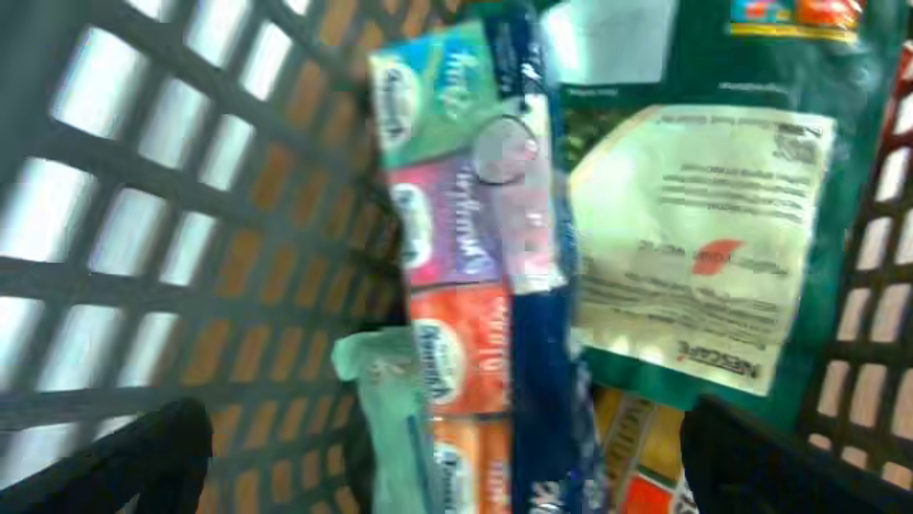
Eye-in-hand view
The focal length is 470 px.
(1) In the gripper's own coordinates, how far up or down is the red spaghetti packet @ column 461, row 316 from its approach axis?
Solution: Down: 1.2 in.
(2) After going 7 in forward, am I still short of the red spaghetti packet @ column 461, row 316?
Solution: No.
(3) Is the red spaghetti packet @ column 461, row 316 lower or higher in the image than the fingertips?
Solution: Higher.
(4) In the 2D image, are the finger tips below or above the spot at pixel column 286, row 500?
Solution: Above.
